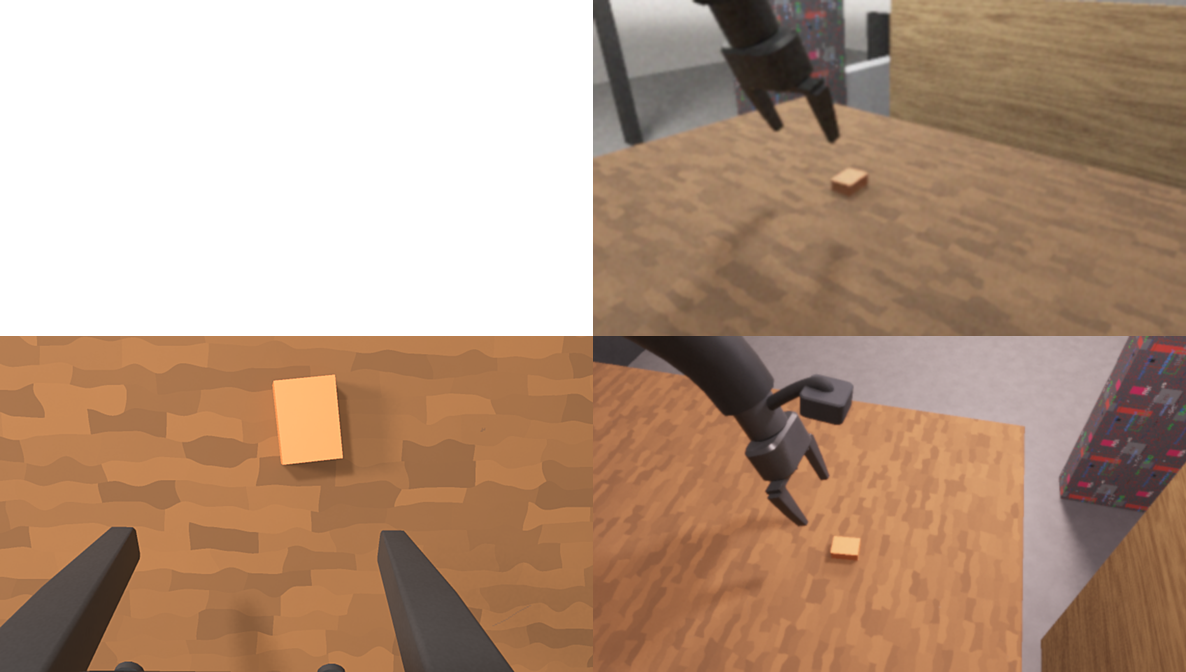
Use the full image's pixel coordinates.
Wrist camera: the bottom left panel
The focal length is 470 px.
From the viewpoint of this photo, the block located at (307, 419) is 195mm away.
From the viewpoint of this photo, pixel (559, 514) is 224mm away.
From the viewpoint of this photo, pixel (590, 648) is 234mm away.
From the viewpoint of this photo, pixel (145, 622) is 212mm away.
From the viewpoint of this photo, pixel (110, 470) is 203mm away.
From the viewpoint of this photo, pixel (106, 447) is 202mm away.
